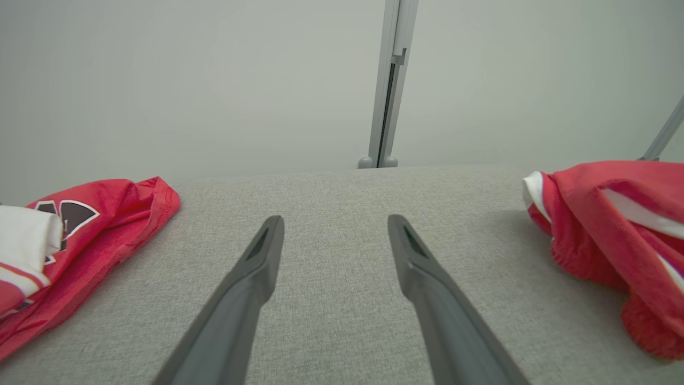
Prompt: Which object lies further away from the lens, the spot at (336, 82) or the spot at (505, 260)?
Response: The spot at (336, 82), by depth.

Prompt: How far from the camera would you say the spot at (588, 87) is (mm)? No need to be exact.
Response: I'd say 714 millimeters.

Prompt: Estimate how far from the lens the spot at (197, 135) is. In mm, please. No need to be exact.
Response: The depth is 611 millimeters.

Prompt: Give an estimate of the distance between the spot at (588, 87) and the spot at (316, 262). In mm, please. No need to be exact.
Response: I get 956 millimeters.

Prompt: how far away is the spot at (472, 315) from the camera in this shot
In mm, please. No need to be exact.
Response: Looks like 64 millimeters.

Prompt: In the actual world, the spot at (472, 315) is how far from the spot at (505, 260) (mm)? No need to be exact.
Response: Estimated: 195 millimeters.

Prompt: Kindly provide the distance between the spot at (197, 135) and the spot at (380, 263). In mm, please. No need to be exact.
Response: That's roughly 584 millimeters.

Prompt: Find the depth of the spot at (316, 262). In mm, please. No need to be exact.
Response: Approximately 217 millimeters.

